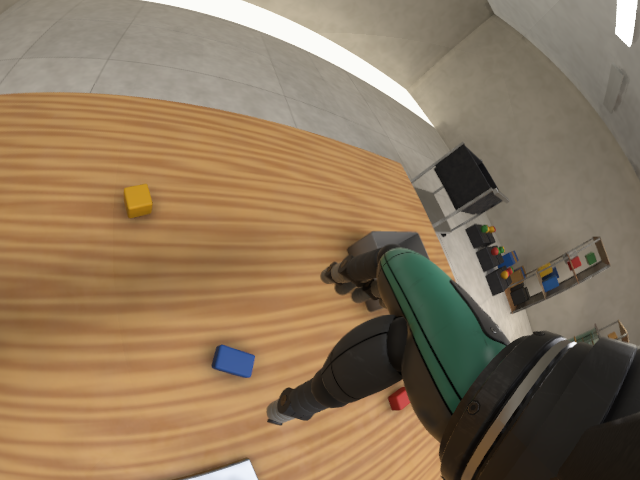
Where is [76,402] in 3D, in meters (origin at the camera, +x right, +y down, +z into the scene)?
(-0.288, 0.192, 0.172)

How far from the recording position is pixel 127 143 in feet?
1.19

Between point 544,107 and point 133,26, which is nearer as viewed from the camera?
point 133,26

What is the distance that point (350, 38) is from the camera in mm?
5186

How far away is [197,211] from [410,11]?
7.46 metres

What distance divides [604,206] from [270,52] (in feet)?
23.46

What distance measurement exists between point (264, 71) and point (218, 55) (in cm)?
56.0

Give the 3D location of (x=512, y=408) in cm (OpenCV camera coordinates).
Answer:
(4.4, 3.8, 4.0)

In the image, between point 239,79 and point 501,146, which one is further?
point 501,146

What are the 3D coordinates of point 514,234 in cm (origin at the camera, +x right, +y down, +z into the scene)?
(469.6, -13.3, 517.7)

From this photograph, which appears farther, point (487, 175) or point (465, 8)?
point (465, 8)

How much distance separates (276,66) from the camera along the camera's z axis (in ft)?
8.92

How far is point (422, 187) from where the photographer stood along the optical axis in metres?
3.49

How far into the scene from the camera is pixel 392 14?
4638mm

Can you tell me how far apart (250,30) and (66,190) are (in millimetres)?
4054

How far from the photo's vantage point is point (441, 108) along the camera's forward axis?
21.227 ft

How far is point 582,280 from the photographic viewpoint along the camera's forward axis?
2.84 m

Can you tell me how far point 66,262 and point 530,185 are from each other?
23.446 feet

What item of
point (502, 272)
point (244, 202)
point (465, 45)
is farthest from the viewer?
point (465, 45)

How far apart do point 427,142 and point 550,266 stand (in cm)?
353.4

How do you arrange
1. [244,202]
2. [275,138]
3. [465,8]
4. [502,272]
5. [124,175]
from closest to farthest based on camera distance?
[124,175]
[244,202]
[275,138]
[502,272]
[465,8]

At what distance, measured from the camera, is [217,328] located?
0.34 metres

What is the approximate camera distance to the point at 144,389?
0.24m
